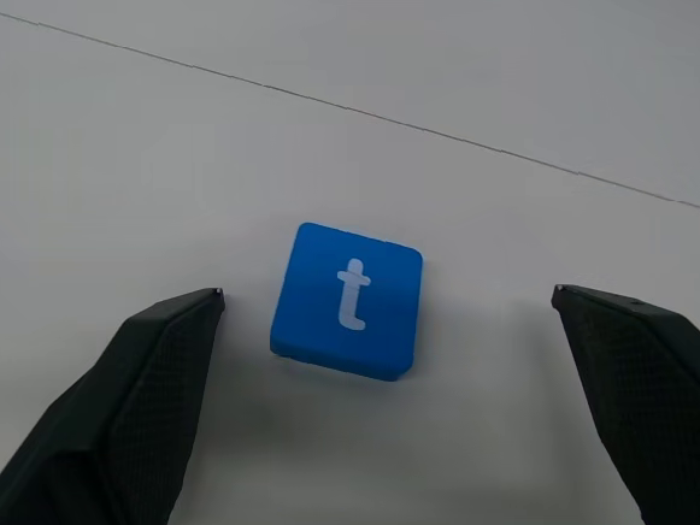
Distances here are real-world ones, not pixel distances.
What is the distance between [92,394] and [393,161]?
0.352 feet

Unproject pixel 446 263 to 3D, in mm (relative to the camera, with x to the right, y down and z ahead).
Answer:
(25, 0, 127)

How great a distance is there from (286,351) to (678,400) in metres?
0.07

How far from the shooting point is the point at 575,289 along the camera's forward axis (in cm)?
9.6

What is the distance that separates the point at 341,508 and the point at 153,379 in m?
0.05

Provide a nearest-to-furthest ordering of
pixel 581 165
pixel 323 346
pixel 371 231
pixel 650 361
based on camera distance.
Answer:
pixel 650 361
pixel 323 346
pixel 371 231
pixel 581 165

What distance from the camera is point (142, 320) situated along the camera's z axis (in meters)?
0.07

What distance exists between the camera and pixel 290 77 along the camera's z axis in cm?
15.4

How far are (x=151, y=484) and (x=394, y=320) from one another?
5.8cm

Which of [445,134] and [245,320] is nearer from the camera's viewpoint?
[245,320]

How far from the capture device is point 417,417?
4.11 inches

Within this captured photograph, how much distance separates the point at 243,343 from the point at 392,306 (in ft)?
0.11

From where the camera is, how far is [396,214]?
0.437 ft

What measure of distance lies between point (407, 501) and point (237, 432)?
0.120 ft

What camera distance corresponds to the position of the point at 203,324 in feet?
0.28

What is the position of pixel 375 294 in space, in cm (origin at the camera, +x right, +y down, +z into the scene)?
(0.6, 0.7, 10.8)

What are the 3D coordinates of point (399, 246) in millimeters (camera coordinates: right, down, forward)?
(12, -4, 116)

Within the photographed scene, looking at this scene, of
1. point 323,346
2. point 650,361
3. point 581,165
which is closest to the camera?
point 650,361

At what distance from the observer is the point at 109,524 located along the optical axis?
60 millimetres

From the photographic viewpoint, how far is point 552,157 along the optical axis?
162 millimetres

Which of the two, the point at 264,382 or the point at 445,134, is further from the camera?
the point at 445,134

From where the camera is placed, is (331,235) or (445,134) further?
(445,134)

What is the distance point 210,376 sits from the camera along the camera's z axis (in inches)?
3.91
